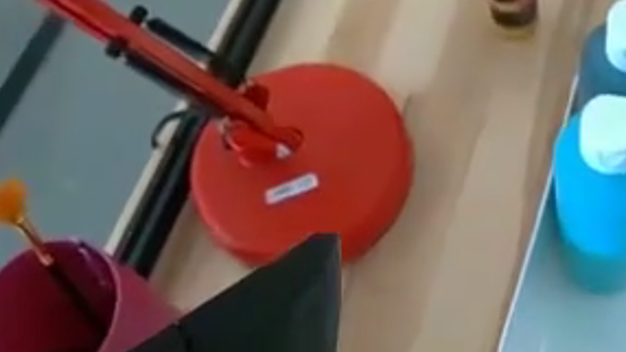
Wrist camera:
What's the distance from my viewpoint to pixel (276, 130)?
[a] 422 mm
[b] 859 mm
[a]

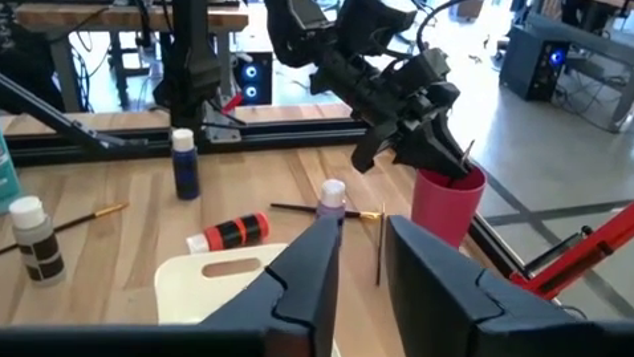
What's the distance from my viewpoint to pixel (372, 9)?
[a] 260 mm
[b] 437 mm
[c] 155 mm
[b]

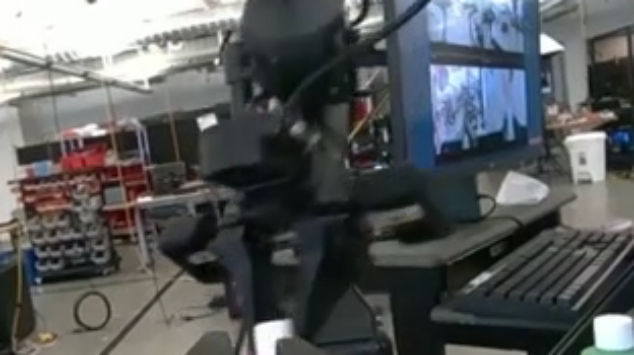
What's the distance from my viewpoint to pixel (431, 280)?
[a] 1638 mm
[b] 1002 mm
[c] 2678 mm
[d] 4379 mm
[b]

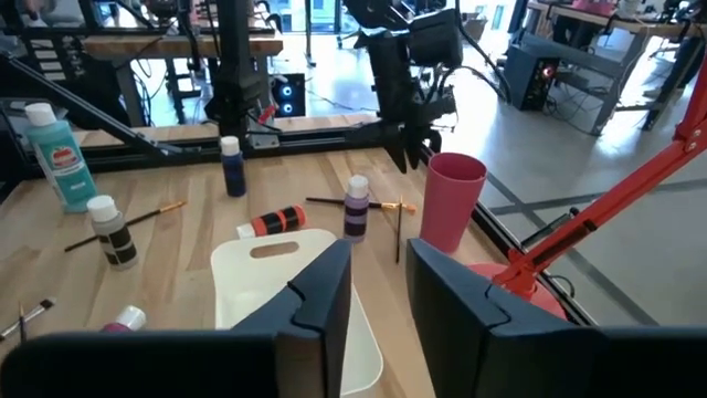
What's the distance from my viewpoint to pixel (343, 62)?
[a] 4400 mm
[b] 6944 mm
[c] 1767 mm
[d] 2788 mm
[a]

